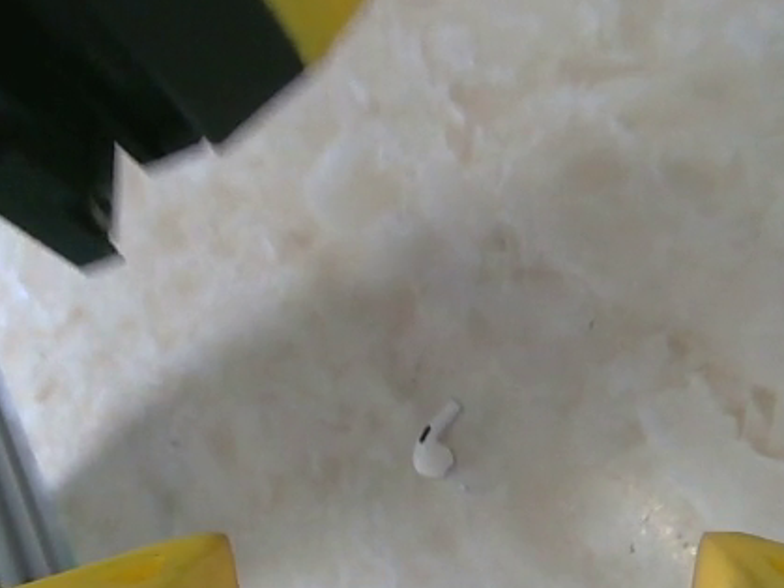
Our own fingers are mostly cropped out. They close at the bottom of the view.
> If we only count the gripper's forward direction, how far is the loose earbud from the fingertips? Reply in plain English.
Roughly 17.6 cm.
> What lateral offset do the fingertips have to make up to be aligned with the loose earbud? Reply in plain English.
I'd say 1.0 cm to the left.
